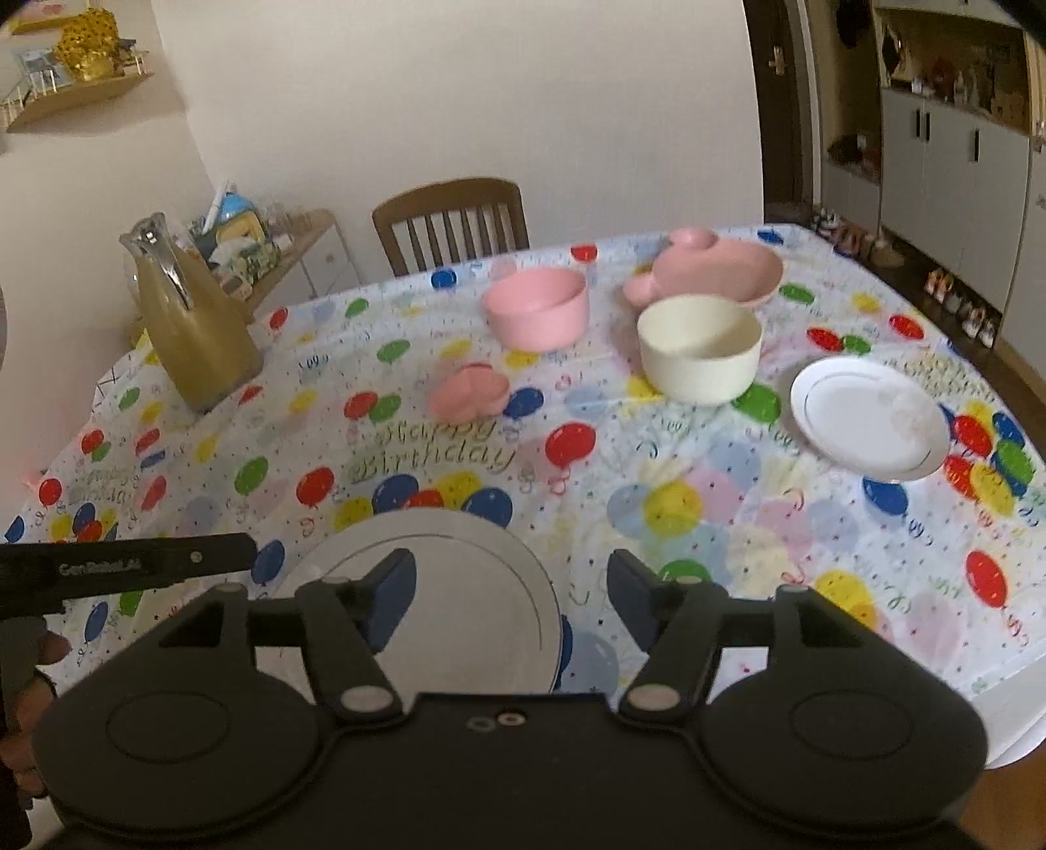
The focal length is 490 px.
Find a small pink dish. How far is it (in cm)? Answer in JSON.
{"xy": [474, 391], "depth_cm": 45.2}
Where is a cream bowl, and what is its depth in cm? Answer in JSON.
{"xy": [699, 343], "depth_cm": 44.0}
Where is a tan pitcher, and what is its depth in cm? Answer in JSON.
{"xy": [204, 346], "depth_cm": 55.9}
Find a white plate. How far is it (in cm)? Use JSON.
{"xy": [862, 414], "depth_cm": 34.2}
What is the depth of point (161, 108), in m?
0.845
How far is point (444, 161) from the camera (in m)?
1.188
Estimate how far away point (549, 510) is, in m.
0.356
